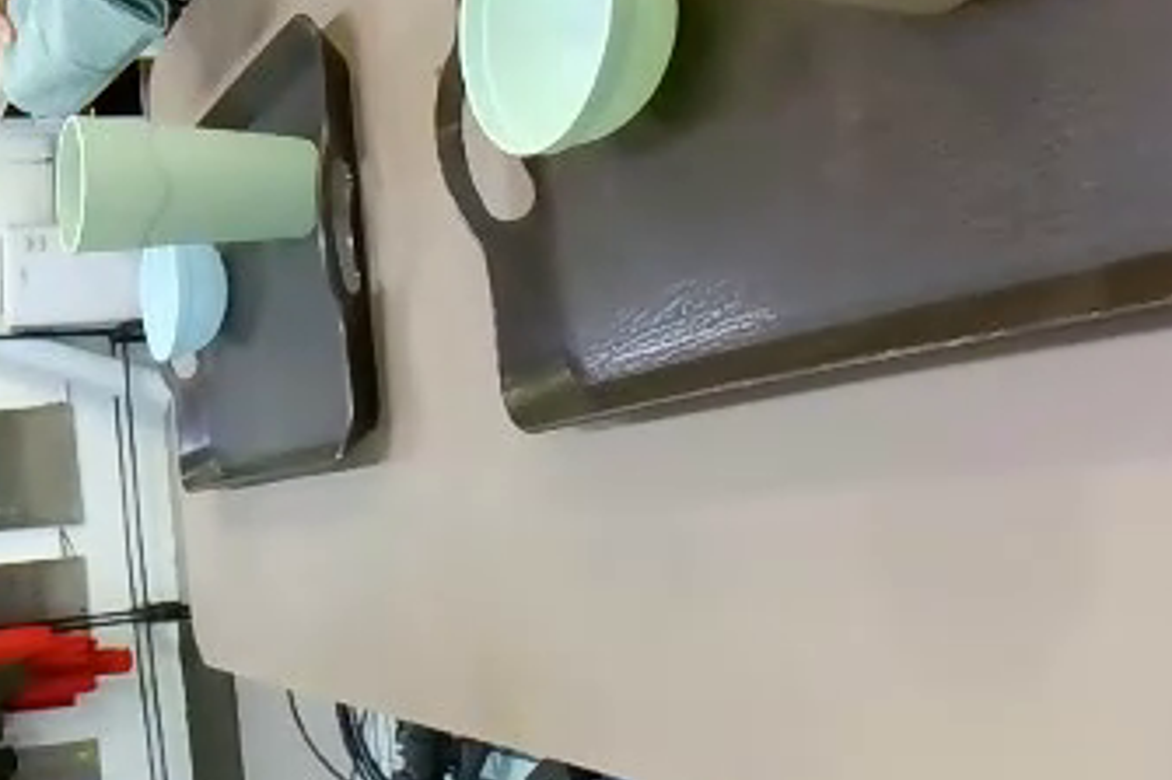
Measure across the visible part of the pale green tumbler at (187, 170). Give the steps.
Physical span ~ 7.2 cm
Edge pixels: (187, 127), (187, 243)
Span in the image = 243 - 127 = 116 px
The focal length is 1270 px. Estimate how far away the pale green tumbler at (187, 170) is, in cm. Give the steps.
Depth = focal length * physical span / span in the image = 1270 * 7.2 / 116 = 78.8 cm
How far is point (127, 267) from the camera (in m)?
4.212
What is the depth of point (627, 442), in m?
0.529
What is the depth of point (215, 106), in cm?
90.6
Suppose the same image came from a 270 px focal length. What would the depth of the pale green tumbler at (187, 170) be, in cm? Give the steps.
Depth = focal length * physical span / span in the image = 270 * 7.2 / 116 = 16.8 cm
